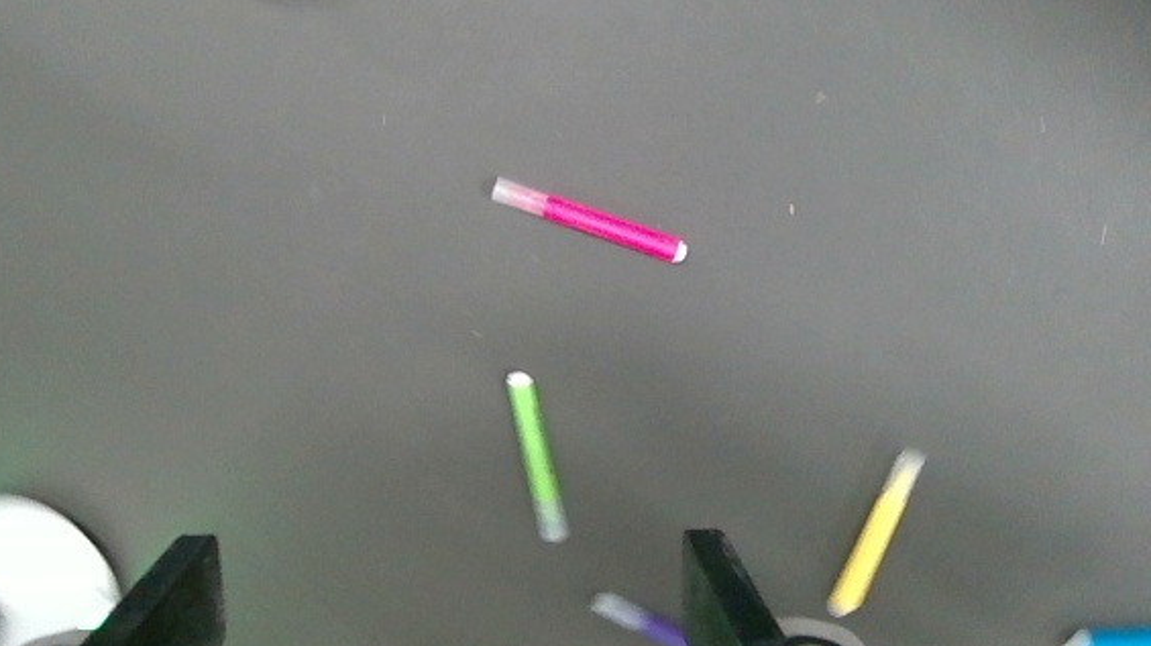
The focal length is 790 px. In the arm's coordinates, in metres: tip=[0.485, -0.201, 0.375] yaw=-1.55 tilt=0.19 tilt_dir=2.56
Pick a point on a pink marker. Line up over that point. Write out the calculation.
Pink marker: pixel (551, 206)
Going straight down, the gripper lands at: (551, 240)
Error right in the picture ≈ 0.000 m
Error up in the picture ≈ 0.024 m
Picture right, in the arm's axes = (cos(yaw), sin(yaw)) = (cos(-1.55), sin(-1.55)) = (0.021, -1.000)
Picture up, in the arm's axes = (-sin(yaw), cos(yaw)) = (1.000, 0.021)
Move = error right * picture right + error up * picture up = 0.000 * (0.021, -1.000) + 0.024 * (1.000, 0.021) = (0.024, 0.001) m
New position = tip + move = (0.485, -0.201) + (0.024, 0.001) = (0.509, -0.200) m
Length of the move = sqrt(0.024^2 + 0.001^2) = 0.024 m
Already lined up (within 0.02 m)? 0.024 >= 0.02, so no
